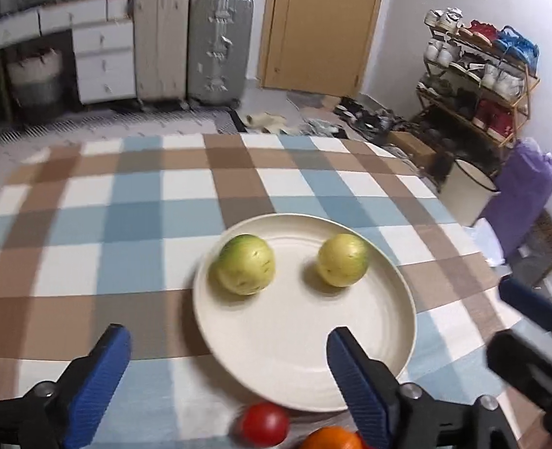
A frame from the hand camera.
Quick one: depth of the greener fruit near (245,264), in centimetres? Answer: I'd estimate 22.0 cm.
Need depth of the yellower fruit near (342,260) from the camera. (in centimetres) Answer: It's roughly 26.0 cm from the lens.
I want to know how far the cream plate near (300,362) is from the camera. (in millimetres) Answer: About 217 mm.
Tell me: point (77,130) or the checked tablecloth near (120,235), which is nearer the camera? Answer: The checked tablecloth near (120,235) is closer to the camera.
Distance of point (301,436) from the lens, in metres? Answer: Point (301,436) sits about 0.174 m away.
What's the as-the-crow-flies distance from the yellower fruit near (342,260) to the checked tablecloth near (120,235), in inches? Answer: About 8.6 in apart.
